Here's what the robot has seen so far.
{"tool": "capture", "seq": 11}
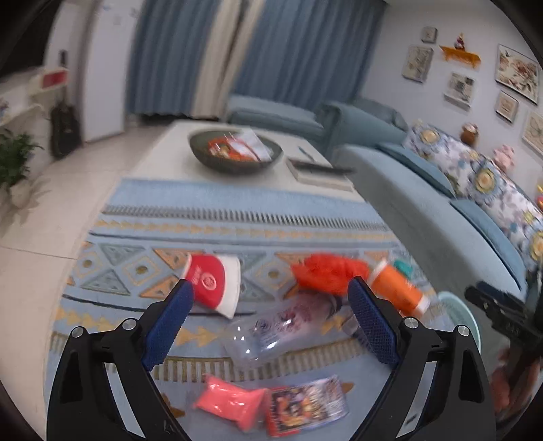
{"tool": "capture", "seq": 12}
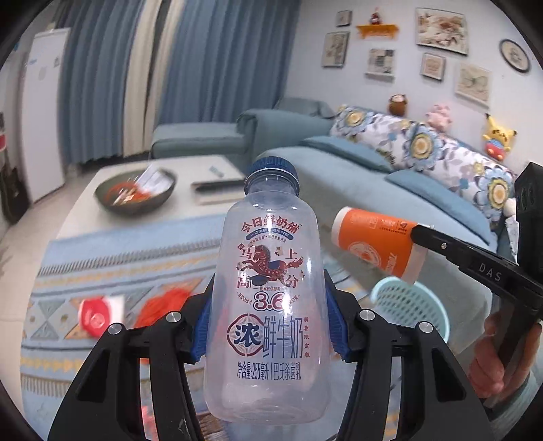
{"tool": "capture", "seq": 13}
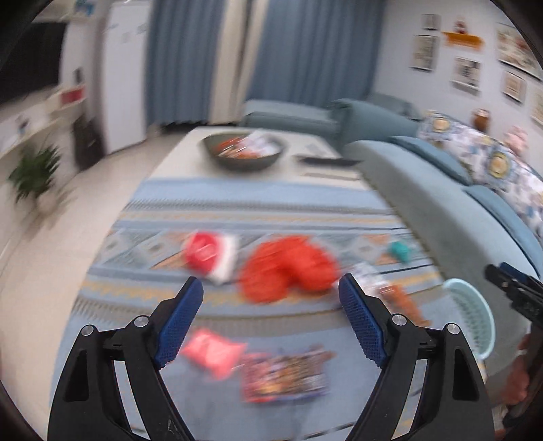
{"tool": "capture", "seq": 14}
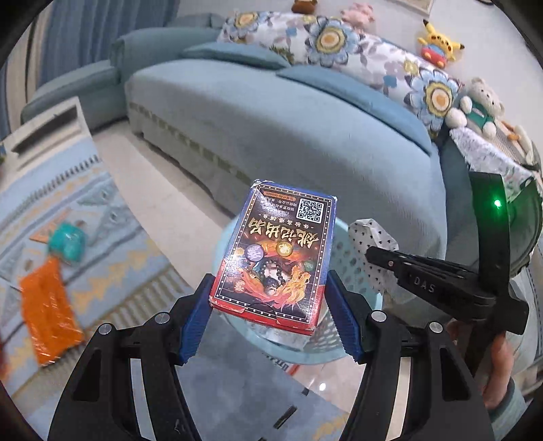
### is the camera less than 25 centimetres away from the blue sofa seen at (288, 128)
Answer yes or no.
no

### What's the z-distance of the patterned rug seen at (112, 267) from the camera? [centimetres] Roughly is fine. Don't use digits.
sixteen centimetres

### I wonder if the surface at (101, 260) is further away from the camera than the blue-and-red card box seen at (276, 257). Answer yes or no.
yes

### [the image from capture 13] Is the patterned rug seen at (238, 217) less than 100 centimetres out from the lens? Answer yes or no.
yes

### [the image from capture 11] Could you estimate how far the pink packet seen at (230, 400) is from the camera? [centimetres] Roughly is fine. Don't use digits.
fifteen centimetres

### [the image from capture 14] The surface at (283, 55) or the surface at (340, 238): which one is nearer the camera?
the surface at (340, 238)

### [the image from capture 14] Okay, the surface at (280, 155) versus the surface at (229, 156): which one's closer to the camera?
the surface at (280, 155)

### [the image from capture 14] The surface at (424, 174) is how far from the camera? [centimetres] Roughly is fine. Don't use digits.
forty-four centimetres

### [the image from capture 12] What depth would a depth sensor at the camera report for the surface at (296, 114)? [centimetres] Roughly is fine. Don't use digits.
one hundred forty-six centimetres

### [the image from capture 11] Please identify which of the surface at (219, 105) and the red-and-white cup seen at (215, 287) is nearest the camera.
the red-and-white cup seen at (215, 287)

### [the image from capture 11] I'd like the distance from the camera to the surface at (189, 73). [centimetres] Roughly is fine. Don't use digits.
one hundred sixty-five centimetres

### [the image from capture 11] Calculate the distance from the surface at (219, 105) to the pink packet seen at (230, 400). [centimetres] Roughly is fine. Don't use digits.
two hundred forty-five centimetres

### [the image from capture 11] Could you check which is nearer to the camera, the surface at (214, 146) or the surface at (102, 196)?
the surface at (214, 146)

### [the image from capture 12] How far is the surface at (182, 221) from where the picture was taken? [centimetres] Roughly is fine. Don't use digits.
fifty-one centimetres

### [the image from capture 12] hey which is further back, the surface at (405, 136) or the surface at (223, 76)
the surface at (223, 76)

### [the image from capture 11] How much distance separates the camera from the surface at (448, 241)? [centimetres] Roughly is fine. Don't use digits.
sixty centimetres

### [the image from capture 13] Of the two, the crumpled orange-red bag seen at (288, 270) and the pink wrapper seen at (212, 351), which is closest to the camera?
the pink wrapper

